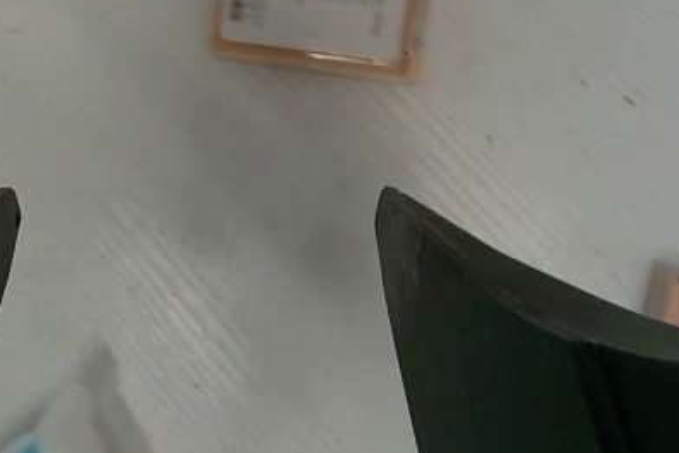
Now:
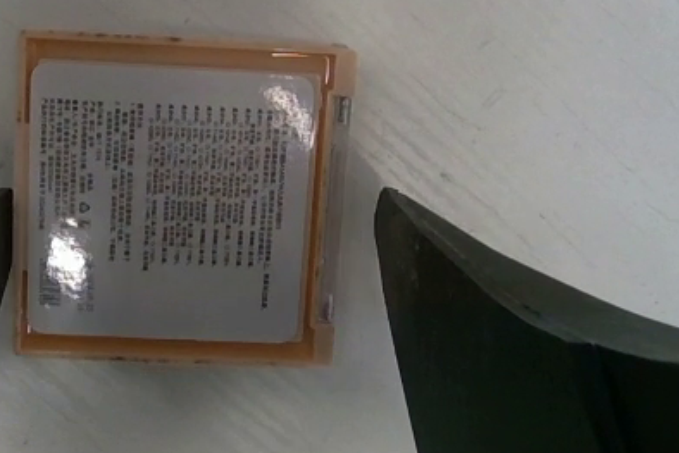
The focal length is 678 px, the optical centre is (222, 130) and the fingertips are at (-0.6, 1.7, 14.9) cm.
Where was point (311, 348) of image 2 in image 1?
[405, 69]
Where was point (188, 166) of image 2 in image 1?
out of view
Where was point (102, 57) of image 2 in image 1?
out of view
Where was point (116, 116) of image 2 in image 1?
out of view
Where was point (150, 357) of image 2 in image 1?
[297, 65]
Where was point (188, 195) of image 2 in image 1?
out of view
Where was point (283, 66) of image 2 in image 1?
out of view
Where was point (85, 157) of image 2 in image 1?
out of view
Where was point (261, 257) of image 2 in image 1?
[376, 0]
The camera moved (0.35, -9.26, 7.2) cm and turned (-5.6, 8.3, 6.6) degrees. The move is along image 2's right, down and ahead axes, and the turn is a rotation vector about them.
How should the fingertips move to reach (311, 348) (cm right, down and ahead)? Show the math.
Same point in image 1: (405, 69)
Lens distortion: small
Corrected for the turn = (405, 69) rotated by (5.6, -8.3, -6.6) degrees = (293, -11)
Parallax in y = -11 - 348 = -359 px
Pixels from centre = -11 - 130 = -141 px
Depth = (focal length * move down - pixels from centre * move ahead) / parallax = (678 * (-9.26) - (-141) * 7.2) / (-359) = (-6278.28 - (-1015.2)) / (-359) = -5263.08 / (-359) = 14.7 cm
Right of the camera = (x - centre x) * depth / focal length = (311 - 222) * 14.7 / 678 = 1.9 cm
Down from the camera = (y - centre y) * depth / focal length = (348 - 130) * 14.7 / 678 = 4.7 cm
Offset = (right, down, depth) - fingertips = (1.9, 4.7, 14.7) - (-0.6, 1.7, 14.9) = (2.5, 3.0, -0.2) cm
Between the fingers? maybe
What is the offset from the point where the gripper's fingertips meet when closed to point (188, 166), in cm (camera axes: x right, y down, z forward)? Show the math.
Same point in image 1: out of view, so can't triangulate
Depth: about 14.0 cm
Right of the camera = (x - centre x) * depth / focal length = (188 - 222) * 14.0 / 678 = -0.7 cm
Down from the camera = (y - centre y) * depth / focal length = (166 - 130) * 14.0 / 678 = 0.7 cm
Offset = (right, down, depth) - fingertips = (-0.7, 0.7, 14.0) - (-0.6, 1.7, 14.9) = (-0.1, -1.0, -0.9) cm
Between the fingers? maybe
